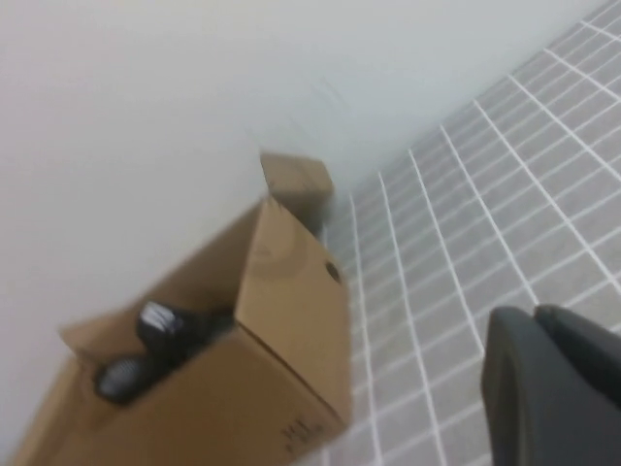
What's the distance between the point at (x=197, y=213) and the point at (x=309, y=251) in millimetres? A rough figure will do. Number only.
324
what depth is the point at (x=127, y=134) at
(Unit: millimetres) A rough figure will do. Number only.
776
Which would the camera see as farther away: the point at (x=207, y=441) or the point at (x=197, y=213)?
point at (x=197, y=213)
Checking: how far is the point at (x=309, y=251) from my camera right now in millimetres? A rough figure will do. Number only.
554
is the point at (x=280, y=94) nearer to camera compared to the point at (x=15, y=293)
yes
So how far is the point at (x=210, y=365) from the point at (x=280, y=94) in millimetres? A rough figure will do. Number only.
415
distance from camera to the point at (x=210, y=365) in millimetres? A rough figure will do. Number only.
423
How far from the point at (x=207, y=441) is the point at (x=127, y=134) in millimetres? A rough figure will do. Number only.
459
